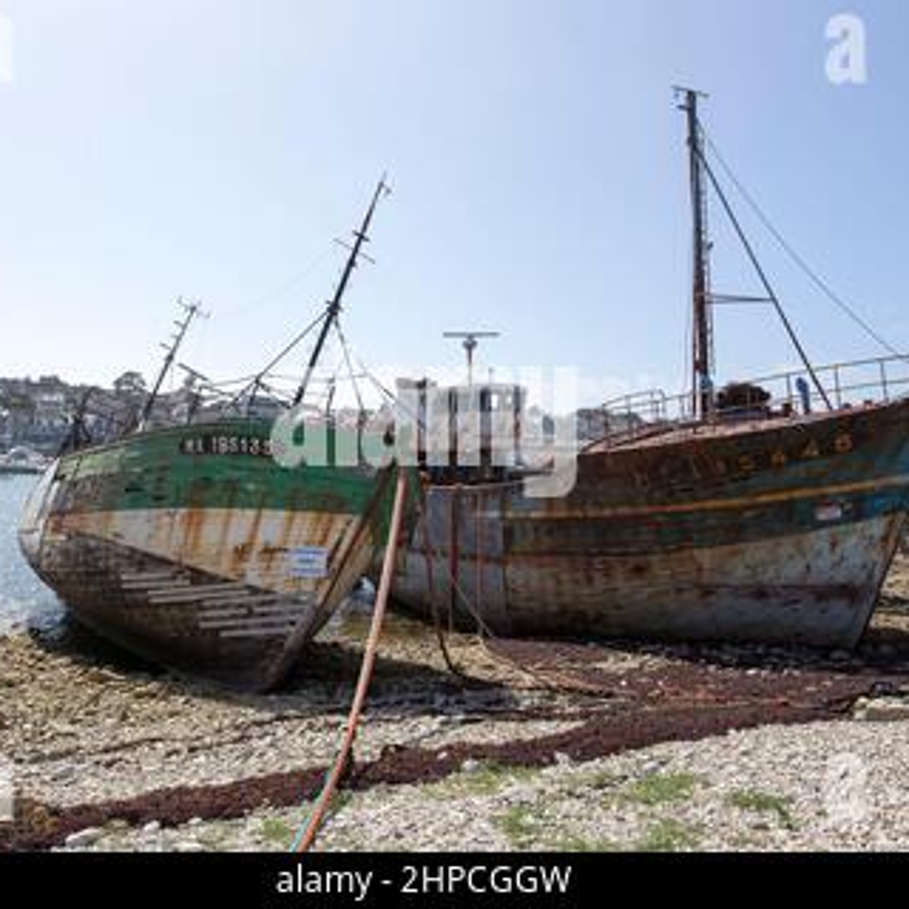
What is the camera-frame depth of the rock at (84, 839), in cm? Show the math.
Opposite edges: (64, 841), (103, 838)
Physical span parallel to the image plane ≈ 30.7 cm
Span in the image = √((103 − 64)² + (841 − 838)²) = 39 px
Focal length ≈ 930 px
Depth = focal length × physical span / span in the image = 930 × 30.7 / 39 = 732.1 cm
